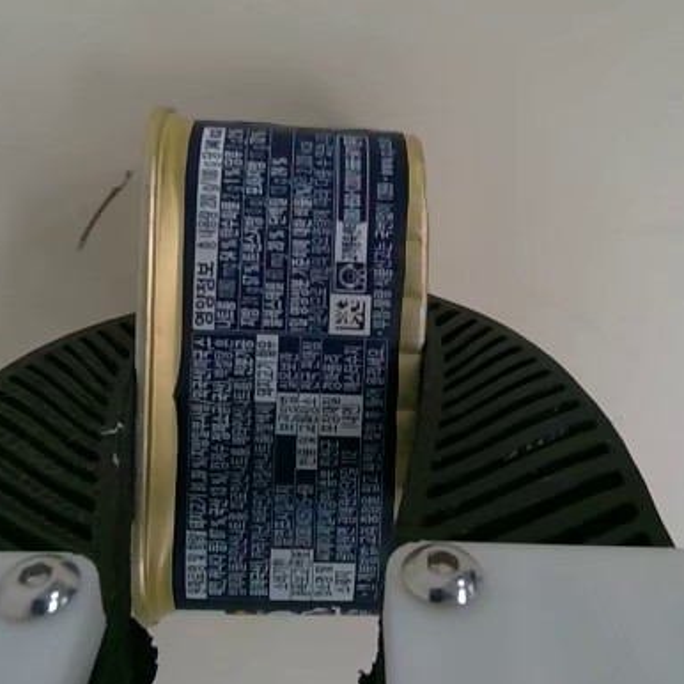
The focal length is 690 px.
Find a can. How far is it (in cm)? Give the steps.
Location: (282, 318)
Edges: (271, 611), (287, 125)
Span in pixels = √((287 - 271)² + (611 - 125)²) = 486 px
True span ≈ 8.0 cm
Distance from the camera = focal length · true span / span in pixels = 690 · 8.0 / 486 = 11.4 cm
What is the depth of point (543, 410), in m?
0.101
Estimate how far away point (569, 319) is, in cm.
19.1
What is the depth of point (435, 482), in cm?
8.8
